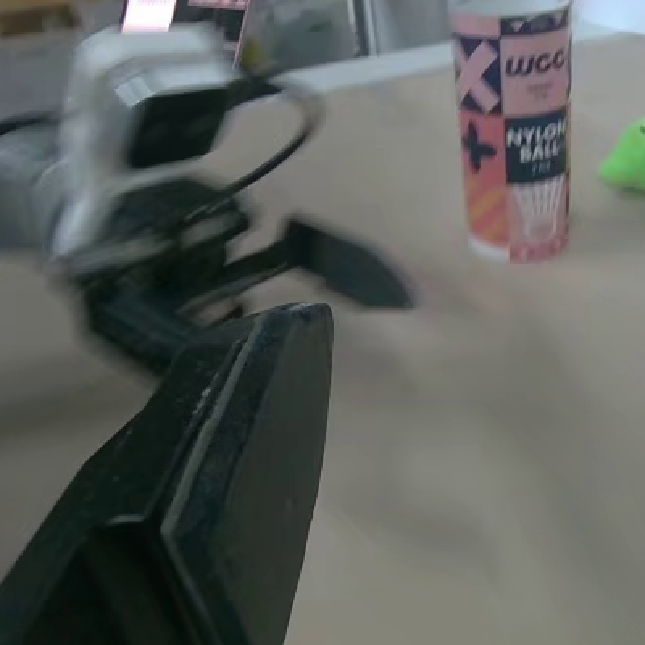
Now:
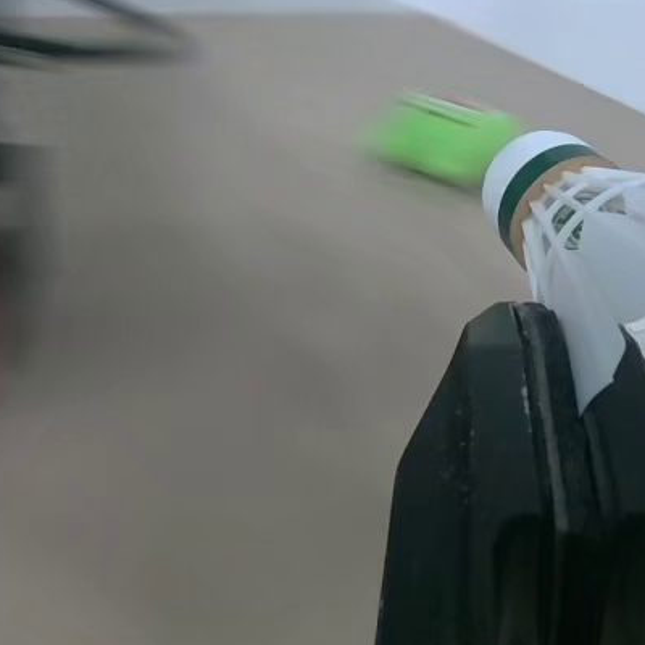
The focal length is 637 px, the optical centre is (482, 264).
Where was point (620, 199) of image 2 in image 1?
moved
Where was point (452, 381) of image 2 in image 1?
on the gripper
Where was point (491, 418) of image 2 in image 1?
on the gripper
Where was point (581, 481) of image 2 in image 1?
on the gripper
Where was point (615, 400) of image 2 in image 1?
on the gripper
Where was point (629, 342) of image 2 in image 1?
on the gripper
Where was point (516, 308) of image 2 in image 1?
on the gripper
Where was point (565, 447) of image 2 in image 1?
on the gripper
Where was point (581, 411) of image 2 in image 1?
on the gripper
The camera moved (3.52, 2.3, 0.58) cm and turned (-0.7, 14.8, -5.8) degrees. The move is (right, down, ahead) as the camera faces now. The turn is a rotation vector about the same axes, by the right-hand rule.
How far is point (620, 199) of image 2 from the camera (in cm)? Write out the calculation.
Same point in image 1: it moved, so can't triangulate
Depth by eye ~ 9.9 cm
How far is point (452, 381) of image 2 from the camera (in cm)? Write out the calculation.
Same point in image 1: it moves with the camera, so can't triangulate
Depth by eye ~ 7.1 cm
